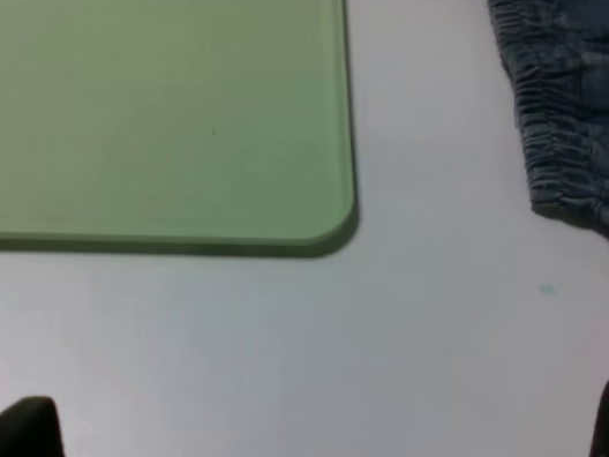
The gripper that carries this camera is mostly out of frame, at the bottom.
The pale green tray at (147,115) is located 29.2 centimetres from the end effector's fingertips.
